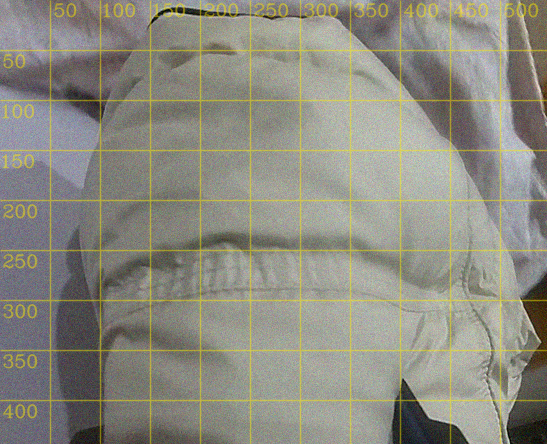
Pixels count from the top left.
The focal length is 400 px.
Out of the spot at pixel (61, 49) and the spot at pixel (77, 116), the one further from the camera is the spot at pixel (77, 116).
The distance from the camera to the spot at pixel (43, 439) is 15 centimetres.
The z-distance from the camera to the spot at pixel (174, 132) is 10 centimetres.
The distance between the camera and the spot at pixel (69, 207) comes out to 23 centimetres.
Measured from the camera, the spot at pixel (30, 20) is 20 centimetres away.
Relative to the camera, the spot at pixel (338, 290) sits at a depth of 9 centimetres.
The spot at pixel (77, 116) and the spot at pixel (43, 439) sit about 22 centimetres from each other.
